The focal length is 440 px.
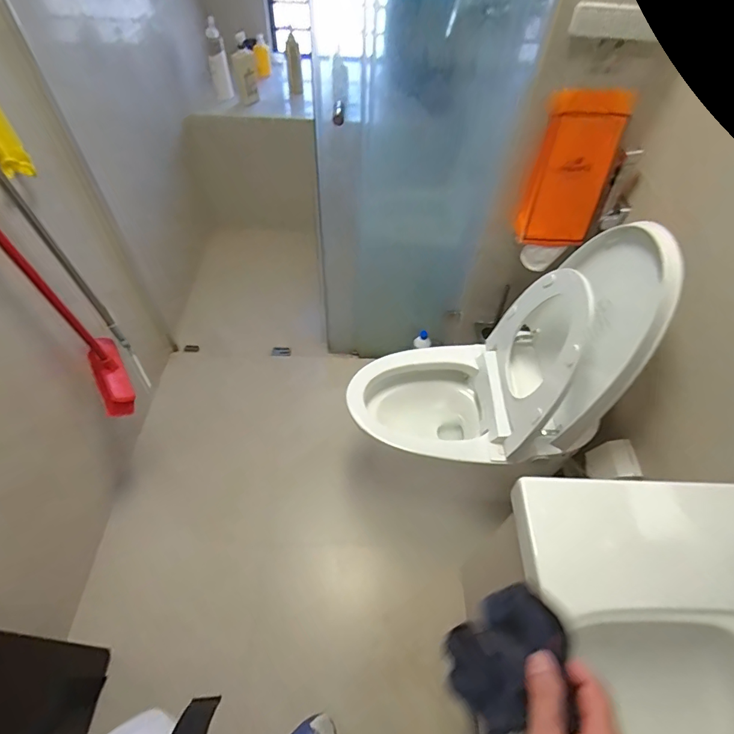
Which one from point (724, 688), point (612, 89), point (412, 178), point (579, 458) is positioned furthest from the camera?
point (412, 178)

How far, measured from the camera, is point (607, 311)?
0.969m

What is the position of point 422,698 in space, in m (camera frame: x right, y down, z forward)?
(0.148, 0.887, 1.177)

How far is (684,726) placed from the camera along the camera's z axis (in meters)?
0.618

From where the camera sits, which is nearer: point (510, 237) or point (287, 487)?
point (510, 237)

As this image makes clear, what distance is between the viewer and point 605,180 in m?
1.084

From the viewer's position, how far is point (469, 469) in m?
1.469

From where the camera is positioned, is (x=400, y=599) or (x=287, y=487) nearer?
(x=400, y=599)

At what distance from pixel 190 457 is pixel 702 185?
1.700m

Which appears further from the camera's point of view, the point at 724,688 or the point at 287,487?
the point at 287,487

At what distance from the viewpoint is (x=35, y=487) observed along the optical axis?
103.3 cm

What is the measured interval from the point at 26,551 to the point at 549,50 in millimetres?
1610

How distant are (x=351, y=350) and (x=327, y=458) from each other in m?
0.470

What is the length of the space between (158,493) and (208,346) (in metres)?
0.617

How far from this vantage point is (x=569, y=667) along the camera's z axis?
1.239 ft

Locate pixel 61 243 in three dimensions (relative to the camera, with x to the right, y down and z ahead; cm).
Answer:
(-89.3, -36.1, 128.9)

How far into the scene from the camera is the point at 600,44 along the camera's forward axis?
0.903 meters

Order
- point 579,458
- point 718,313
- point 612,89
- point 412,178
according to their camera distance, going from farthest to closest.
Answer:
point 412,178 > point 579,458 > point 612,89 > point 718,313

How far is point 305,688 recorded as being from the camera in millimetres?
1266

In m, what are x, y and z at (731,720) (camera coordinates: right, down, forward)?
(0.492, 0.477, 0.594)

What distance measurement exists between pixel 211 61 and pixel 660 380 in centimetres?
197.5

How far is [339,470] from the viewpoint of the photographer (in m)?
1.578

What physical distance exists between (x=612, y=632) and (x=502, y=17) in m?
1.552
